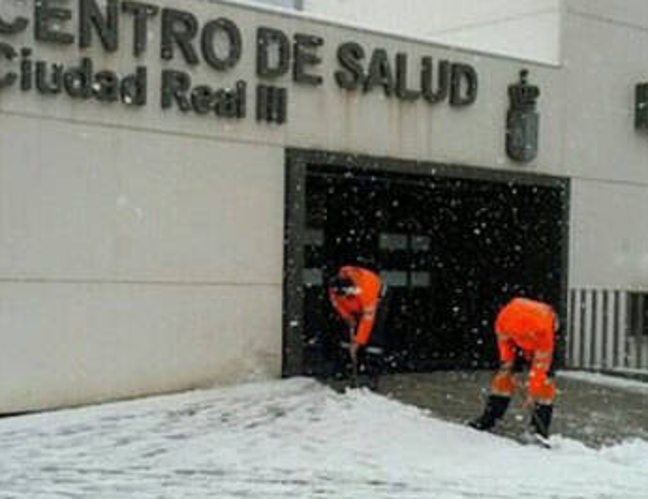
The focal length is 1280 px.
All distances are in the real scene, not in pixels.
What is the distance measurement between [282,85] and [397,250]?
14.5ft

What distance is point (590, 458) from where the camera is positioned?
36.2ft

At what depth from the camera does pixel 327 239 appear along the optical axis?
695 inches

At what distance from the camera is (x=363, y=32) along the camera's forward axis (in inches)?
598

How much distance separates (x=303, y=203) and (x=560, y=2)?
17.0ft

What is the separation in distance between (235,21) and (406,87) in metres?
2.57

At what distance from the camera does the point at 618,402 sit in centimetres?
1441

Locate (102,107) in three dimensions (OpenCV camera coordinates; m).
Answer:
(-2.25, -1.44, 13.04)

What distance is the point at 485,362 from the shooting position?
704 inches

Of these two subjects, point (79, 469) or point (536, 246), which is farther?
point (536, 246)

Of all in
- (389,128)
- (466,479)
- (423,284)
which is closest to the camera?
(466,479)

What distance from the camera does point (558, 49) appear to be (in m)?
17.3

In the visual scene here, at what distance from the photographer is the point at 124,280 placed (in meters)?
13.2

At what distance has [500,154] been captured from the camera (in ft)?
54.8

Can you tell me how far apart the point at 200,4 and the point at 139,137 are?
5.37 ft

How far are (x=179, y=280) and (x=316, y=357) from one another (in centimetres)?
369

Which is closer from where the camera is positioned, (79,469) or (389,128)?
(79,469)

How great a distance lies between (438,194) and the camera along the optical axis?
59.5 feet

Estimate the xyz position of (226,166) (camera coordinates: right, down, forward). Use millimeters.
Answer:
(-1067, -913, 13987)

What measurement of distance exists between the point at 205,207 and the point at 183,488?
4832mm

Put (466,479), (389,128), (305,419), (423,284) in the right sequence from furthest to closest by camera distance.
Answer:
(423,284) > (389,128) > (305,419) > (466,479)

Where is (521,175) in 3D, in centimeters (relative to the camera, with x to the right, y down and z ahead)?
(260, -98, 1684)

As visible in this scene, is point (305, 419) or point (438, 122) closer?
point (305, 419)
